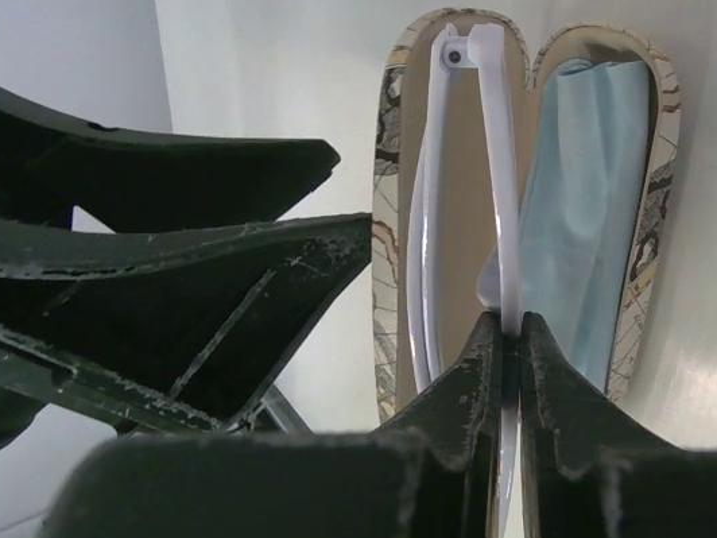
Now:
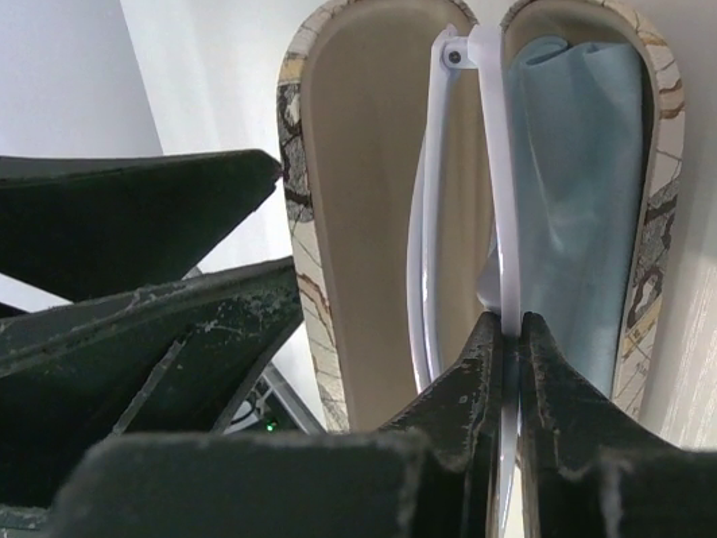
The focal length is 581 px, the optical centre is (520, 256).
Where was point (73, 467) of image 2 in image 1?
[186, 365]
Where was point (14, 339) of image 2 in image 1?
[161, 244]
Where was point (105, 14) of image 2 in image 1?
[139, 48]
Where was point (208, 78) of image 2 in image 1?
[244, 104]
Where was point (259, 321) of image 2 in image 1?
[331, 263]
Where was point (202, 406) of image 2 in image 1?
[277, 333]
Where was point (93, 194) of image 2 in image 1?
[197, 164]
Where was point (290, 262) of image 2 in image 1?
[363, 215]
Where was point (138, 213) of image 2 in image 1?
[227, 184]
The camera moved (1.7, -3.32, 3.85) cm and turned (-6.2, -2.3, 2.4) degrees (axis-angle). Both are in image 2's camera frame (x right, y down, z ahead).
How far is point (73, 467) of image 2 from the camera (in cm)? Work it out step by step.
Match in image 1: (186, 365)
Lens distortion: small
With the camera's turn undone = (186, 365) rotated by (6.2, 2.3, -2.4) degrees = (224, 312)
Parallax in y = 312 - 467 = -155 px
Pixels from centre = 312 - 256 = 56 px
Depth = (focal length × move down - pixels from centre × move ahead) / parallax = (581 × (-3.32) - 56 × 3.85) / (-155) = (-1928.92 - 215.6) / (-155) = -2144.52 / (-155) = 13.8 cm
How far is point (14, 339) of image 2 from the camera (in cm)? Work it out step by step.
Match in image 1: (161, 244)
Lens distortion: too large to triangulate
Estimated depth ≈ 11.9 cm
